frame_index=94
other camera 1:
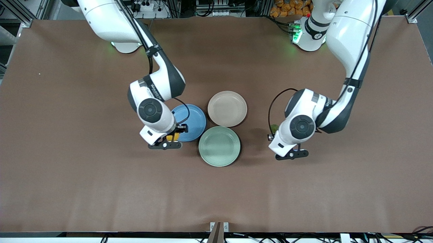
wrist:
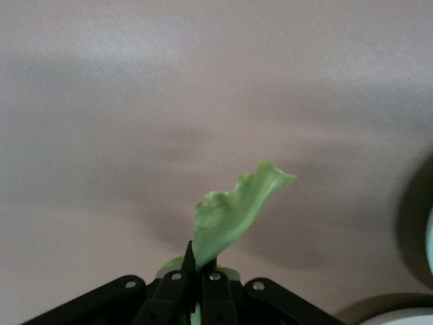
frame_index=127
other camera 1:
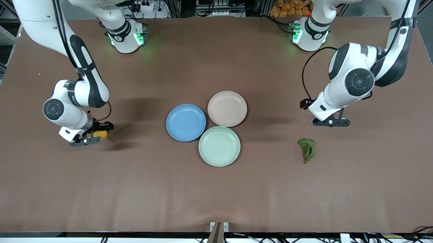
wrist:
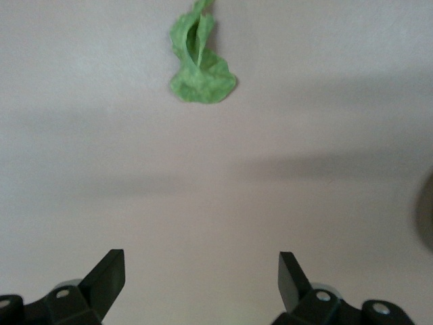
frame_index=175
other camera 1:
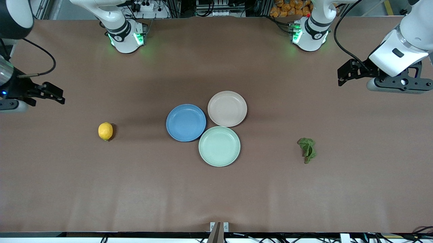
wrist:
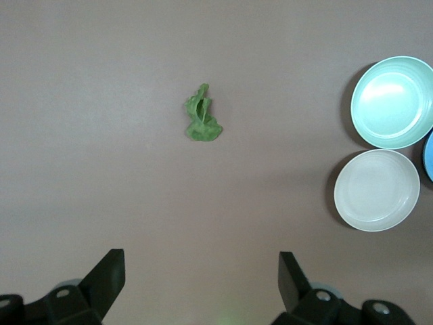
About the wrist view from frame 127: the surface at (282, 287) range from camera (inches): 5.5
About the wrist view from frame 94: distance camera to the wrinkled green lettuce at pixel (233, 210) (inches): 5.1
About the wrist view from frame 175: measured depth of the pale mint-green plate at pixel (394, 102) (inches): 23.0
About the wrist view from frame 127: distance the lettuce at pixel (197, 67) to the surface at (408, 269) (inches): 16.3
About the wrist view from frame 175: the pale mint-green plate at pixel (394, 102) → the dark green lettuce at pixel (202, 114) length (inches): 17.0
